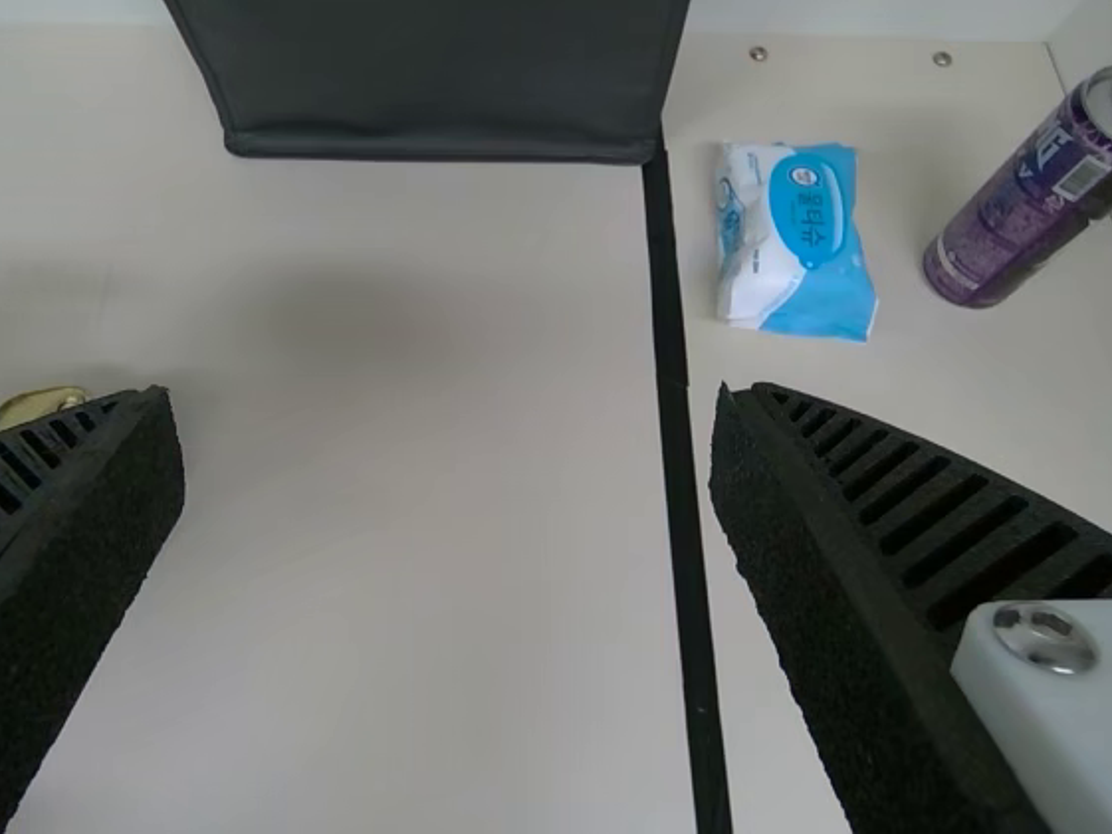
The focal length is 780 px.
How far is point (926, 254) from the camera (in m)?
0.511
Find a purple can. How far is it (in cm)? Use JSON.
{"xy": [1039, 199], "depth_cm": 40.6}
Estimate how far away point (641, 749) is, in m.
0.388
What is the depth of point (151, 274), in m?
0.501
